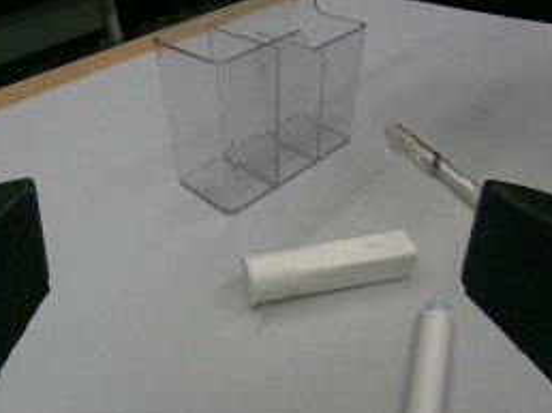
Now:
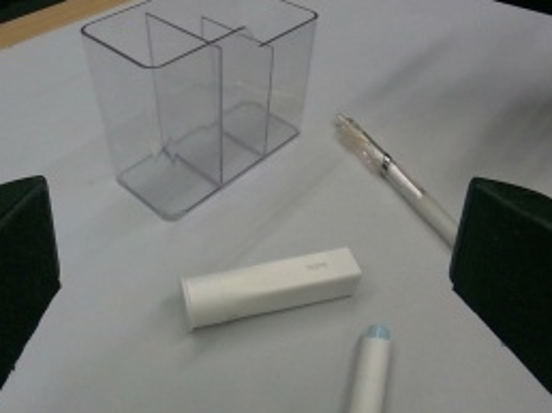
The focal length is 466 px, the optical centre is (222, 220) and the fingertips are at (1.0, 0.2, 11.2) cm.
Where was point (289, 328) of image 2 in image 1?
[349, 305]
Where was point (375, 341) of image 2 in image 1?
[436, 313]
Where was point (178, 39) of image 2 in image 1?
[239, 43]
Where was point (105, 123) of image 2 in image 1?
[171, 126]
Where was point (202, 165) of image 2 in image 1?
[259, 168]
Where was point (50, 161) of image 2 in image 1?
[117, 168]
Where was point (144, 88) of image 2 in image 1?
[210, 84]
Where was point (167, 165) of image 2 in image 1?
[227, 169]
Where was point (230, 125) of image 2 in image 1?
[284, 133]
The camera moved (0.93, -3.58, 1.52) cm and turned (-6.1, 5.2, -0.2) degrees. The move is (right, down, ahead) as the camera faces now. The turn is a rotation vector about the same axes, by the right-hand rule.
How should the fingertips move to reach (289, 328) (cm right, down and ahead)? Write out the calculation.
In image 1: (349, 305)
Lens distortion: small
Corrected for the turn = (349, 305) rotated by (6.1, -5.2, 0.2) degrees = (303, 254)
Shift in y = 254 − 328 = -74 px
Pixels from centre = 254 − 220 = 34 px
Depth = (focal length × move down − pixels from centre × move ahead) ÷ shift = (466 × (-3.58) − 34 × 1.52) ÷ (-74) = (-1668.28 − 51.68) ÷ (-74) = -1719.96 ÷ (-74) = 23.2 cm
Right of the camera = (x − centre x) × depth ÷ focal length = (289 − 222) × 23.2 ÷ 466 = 3.3 cm
Down from the camera = (y − centre y) × depth ÷ focal length = (328 − 220) × 23.2 ÷ 466 = 5.4 cm
From the fingertips = (right, down, depth) − fingertips = (3.3, 5.4, 23.2) − (1.0, 0.2, 11.2) = (2.3, 5.2, 12.0) cm
Between the fingers? no
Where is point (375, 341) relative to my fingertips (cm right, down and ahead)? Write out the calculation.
In image 1: (436, 313)
Lens distortion: small
Corrected for the turn = (436, 313) rotated by (6.1, -5.2, 0.2) degrees = (384, 261)
Shift in y = 261 − 341 = -80 px
Pixels from centre = 261 − 220 = 41 px
Depth = (focal length × move down − pixels from centre × move ahead) ÷ shift = (466 × (-3.58) − 41 × 1.52) ÷ (-80) = (-1668.28 − 62.32) ÷ (-80) = -1730.6 ÷ (-80) = 21.6 cm
Right of the camera = (x − centre x) × depth ÷ focal length = (375 − 222) × 21.6 ÷ 466 = 7.1 cm
Down from the camera = (y − centre y) × depth ÷ focal length = (341 − 220) × 21.6 ÷ 466 = 5.6 cm
From the fingertips = (right, down, depth) − fingertips = (7.1, 5.6, 21.6) − (1.0, 0.2, 11.2) = (6.1, 5.4, 10.4) cm
Between the fingers? no
